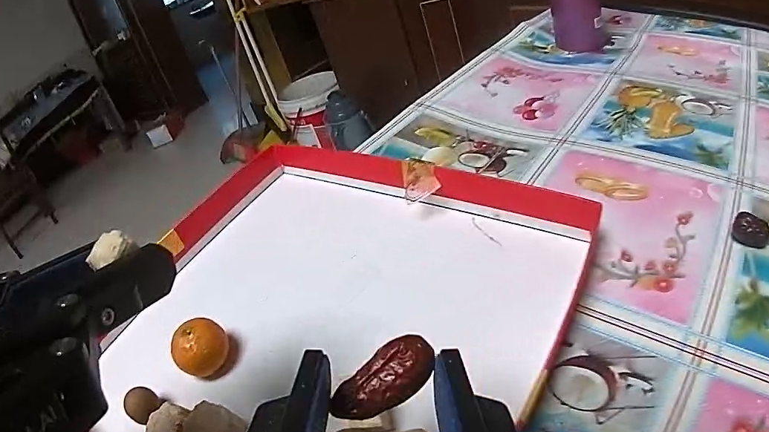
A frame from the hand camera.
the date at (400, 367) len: 3 centimetres
